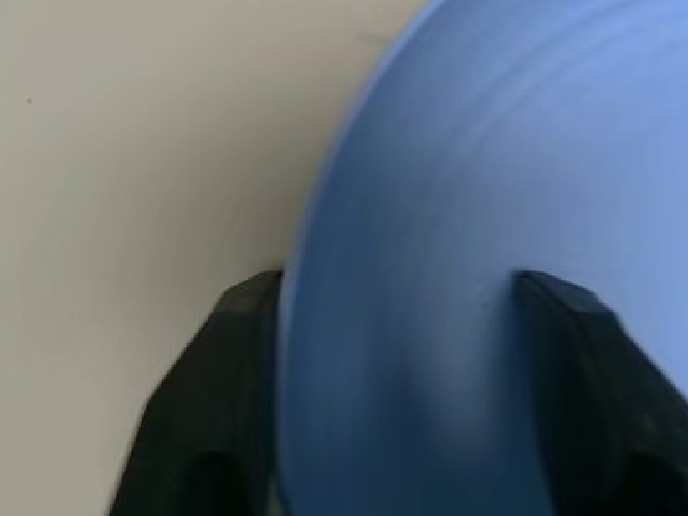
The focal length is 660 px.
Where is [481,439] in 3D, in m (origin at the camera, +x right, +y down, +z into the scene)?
(0.025, 0.033, 0.120)

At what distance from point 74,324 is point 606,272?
0.109 m

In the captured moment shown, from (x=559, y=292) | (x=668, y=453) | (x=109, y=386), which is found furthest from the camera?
(x=109, y=386)

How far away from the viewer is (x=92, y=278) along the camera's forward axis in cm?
14.1

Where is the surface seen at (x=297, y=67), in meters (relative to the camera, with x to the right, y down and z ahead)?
(-0.010, -0.042, 0.145)

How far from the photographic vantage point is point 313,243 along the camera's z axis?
114 millimetres

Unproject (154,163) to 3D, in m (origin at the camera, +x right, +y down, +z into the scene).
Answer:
(-0.041, -0.021, 0.144)

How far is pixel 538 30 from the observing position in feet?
0.391

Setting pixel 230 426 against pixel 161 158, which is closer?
pixel 230 426

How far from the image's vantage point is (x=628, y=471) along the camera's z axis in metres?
0.077

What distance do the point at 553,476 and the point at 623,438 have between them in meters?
0.026

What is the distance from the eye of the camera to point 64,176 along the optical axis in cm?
14.6

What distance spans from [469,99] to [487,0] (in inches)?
0.68

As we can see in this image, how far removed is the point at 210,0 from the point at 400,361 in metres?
0.093

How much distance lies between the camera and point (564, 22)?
0.120m

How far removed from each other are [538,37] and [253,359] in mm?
78

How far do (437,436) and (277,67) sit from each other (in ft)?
0.279

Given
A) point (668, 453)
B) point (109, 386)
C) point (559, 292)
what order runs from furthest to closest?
point (109, 386) → point (559, 292) → point (668, 453)

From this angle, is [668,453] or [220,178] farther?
[220,178]

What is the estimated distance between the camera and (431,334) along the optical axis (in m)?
0.121

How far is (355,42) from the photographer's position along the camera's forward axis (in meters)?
0.144

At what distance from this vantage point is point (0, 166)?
14.9 centimetres

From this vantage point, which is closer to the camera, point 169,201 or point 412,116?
point 412,116
